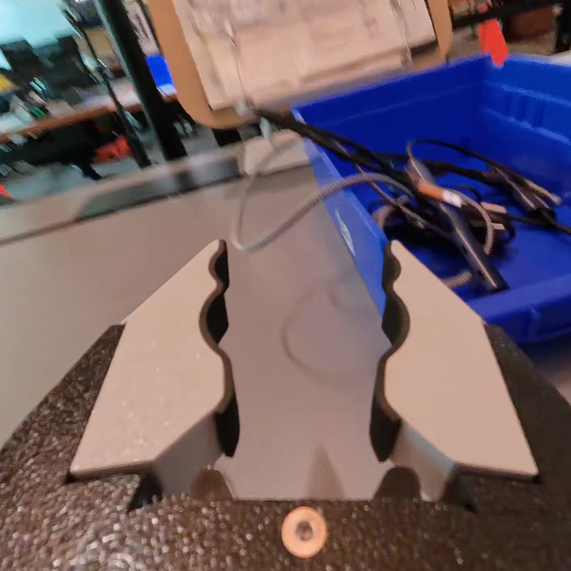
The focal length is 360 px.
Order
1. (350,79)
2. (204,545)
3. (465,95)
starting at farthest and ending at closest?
1. (350,79)
2. (465,95)
3. (204,545)

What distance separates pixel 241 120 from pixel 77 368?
16.35 inches

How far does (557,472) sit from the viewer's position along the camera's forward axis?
59 millimetres

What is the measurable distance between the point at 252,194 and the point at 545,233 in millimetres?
327

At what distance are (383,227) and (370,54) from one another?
0.26 m

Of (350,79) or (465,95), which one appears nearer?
(465,95)

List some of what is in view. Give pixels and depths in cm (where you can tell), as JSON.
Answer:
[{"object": "cables", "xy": [460, 205]}, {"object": "black pole", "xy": [103, 3], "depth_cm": 70.7}, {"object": "braided cable", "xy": [289, 224]}]

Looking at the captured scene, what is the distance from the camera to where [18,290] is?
0.42 metres

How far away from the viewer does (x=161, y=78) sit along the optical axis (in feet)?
5.34

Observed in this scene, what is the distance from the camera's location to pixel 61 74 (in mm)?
2481

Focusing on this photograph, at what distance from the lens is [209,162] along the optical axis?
2.022 ft

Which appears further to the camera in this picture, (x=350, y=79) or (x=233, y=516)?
(x=350, y=79)

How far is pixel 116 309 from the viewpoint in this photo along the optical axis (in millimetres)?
343

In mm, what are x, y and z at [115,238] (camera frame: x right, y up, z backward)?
(-211, 60, -470)

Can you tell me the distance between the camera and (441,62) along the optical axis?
1.424 ft

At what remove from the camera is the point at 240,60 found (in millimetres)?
419

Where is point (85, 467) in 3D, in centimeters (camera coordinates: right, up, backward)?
(-3.3, -3.0, -6.4)
